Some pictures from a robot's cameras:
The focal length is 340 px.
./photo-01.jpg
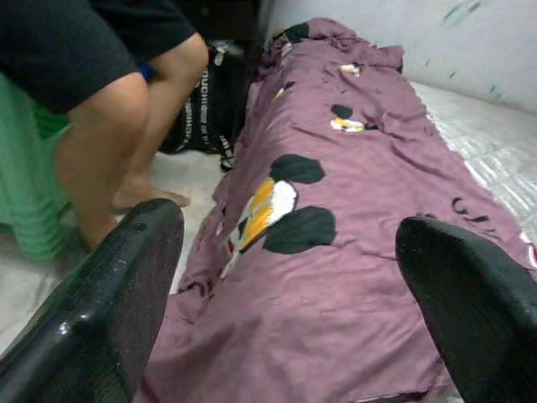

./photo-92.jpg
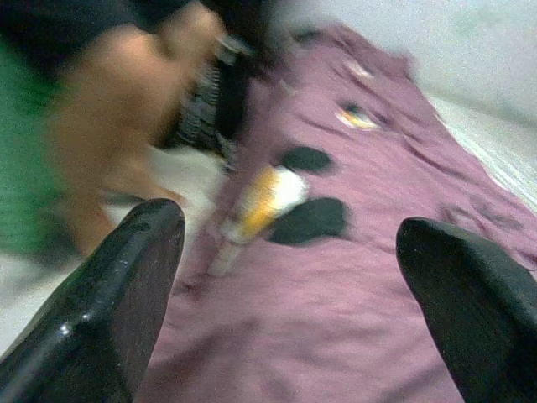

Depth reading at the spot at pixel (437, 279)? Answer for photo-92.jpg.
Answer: 8.2cm.
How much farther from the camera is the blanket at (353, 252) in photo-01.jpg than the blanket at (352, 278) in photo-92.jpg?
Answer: 11.3cm.
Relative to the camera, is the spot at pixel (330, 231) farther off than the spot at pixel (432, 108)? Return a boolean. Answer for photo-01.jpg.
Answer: False
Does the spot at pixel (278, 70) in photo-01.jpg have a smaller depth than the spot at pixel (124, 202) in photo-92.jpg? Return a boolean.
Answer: False
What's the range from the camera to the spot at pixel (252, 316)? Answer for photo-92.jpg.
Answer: 27.9cm.
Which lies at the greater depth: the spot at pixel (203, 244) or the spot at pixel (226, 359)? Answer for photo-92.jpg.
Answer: The spot at pixel (203, 244).
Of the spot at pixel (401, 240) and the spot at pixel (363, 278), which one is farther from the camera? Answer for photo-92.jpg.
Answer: The spot at pixel (363, 278).
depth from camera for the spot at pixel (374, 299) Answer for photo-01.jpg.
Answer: 35.2cm.
